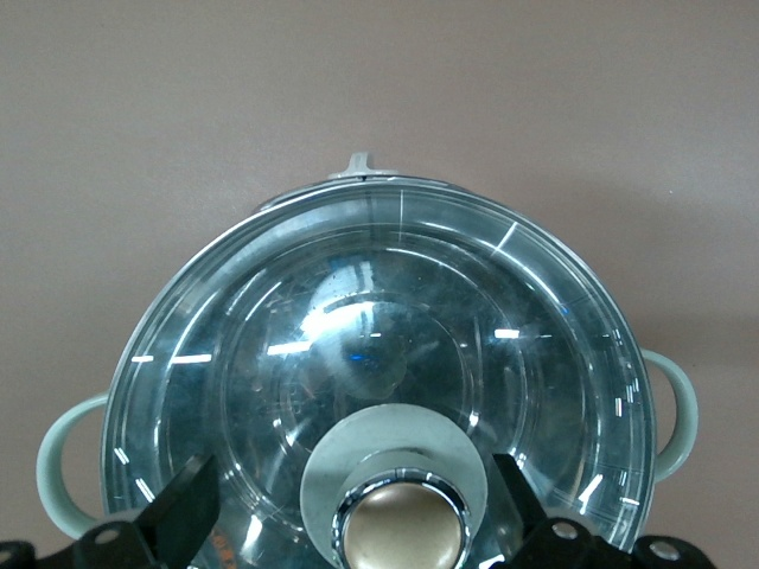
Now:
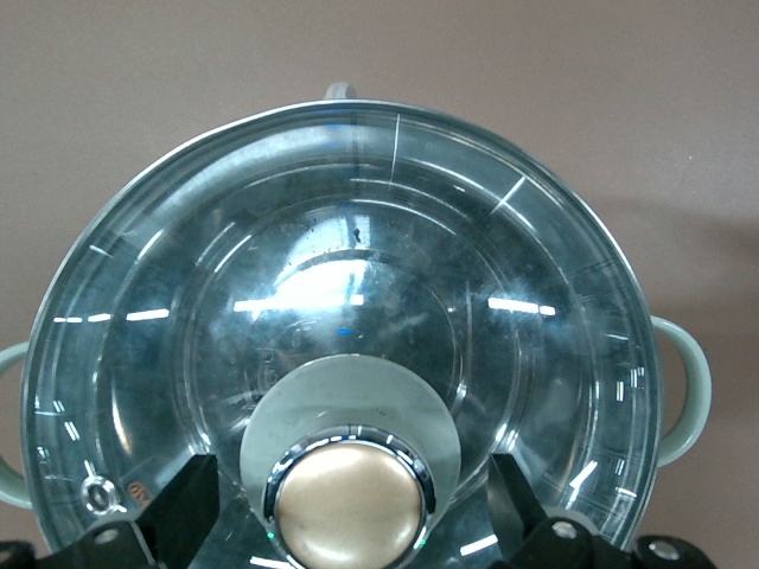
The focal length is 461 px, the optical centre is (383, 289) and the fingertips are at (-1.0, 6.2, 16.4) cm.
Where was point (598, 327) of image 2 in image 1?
[591, 351]
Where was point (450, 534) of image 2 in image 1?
[479, 553]
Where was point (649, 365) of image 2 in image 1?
[640, 381]
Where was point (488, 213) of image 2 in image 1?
[486, 258]
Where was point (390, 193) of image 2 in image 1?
[401, 242]
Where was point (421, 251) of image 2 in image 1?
[432, 291]
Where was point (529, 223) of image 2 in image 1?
[522, 265]
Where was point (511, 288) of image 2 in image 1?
[513, 319]
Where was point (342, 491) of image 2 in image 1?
[396, 525]
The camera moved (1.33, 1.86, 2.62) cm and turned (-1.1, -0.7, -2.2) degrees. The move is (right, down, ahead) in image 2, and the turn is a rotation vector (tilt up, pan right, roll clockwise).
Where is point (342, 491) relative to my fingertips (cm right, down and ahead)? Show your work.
Same point in image 1: (396, 525)
Lens distortion: small
Without the rotation = (396, 525) rotated by (1.1, 0.7, 2.2) degrees = (393, 514)
Parallax in x = 393 - 342 = 51 px
Pixels from centre = 393 - 383 = 10 px
Depth = (focal length * move right - pixels from centre * move ahead) / parallax = (461 * 1.33 - 10 * 2.62) / 51 = (613.13 - 26.2) / 51 = 586.93 / 51 = 11.5 cm
Right of the camera = (x - centre x) * depth / focal length = (342 - 383) * 11.5 / 461 = -1.0 cm
Down from the camera = (y - centre y) * depth / focal length = (491 - 289) * 11.5 / 461 = 5.0 cm
Offset = (right, down, depth) - fingertips = (-1.0, 5.0, 11.5) - (-1.0, 6.2, 16.4) = (0.0, -1.2, -4.9) cm
If I closed now, would that point be between the fingertips? maybe
